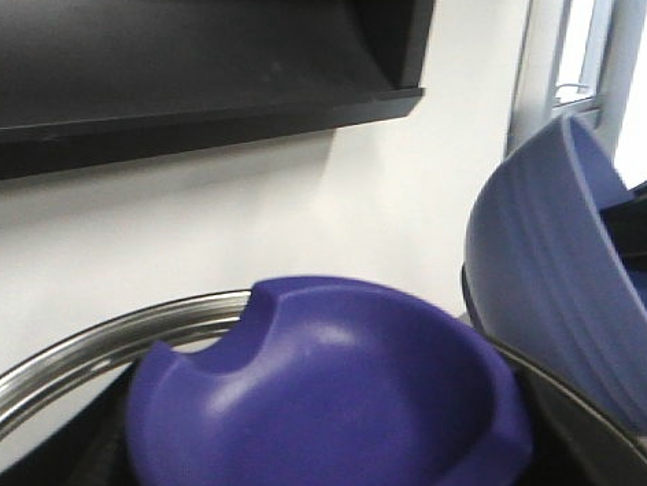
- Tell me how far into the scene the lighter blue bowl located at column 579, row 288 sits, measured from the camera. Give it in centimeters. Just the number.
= 24.8
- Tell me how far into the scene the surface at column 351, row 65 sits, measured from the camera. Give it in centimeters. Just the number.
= 46.2
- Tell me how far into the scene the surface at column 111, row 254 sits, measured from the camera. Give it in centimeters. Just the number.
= 40.1
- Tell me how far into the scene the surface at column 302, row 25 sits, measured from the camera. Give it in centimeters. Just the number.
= 43.3
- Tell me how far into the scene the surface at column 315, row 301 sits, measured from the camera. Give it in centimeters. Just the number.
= 11.0
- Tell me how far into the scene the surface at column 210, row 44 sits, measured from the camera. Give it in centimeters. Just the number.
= 36.5
